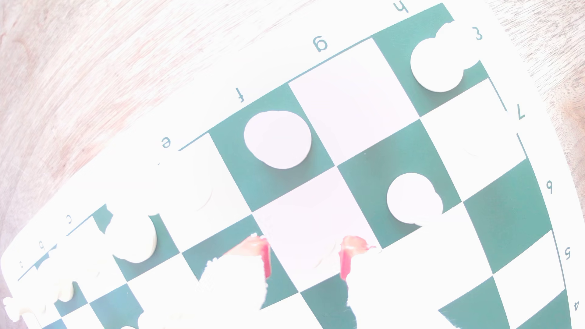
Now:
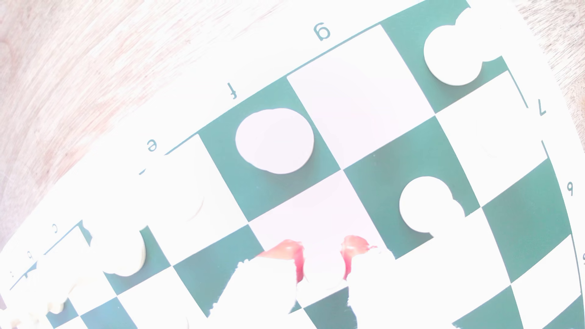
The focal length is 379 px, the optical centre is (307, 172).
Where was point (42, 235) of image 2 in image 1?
[55, 225]
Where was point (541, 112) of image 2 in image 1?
[520, 116]
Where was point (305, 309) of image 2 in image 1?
[302, 293]
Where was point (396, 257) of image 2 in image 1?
[384, 246]
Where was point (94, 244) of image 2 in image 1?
[107, 232]
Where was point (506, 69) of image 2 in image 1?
[487, 77]
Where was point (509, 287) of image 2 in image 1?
[491, 278]
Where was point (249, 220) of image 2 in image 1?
[252, 211]
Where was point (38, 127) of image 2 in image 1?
[55, 123]
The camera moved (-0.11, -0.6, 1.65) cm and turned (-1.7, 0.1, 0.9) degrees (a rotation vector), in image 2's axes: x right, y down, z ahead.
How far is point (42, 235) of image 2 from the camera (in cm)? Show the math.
Match in image 1: (55, 225)
Lens distortion: too large to triangulate
Estimated depth ≈ 14.4 cm
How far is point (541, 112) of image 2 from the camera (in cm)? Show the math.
Match in image 1: (520, 116)
Lens distortion: too large to triangulate
Estimated depth ≈ 11.9 cm
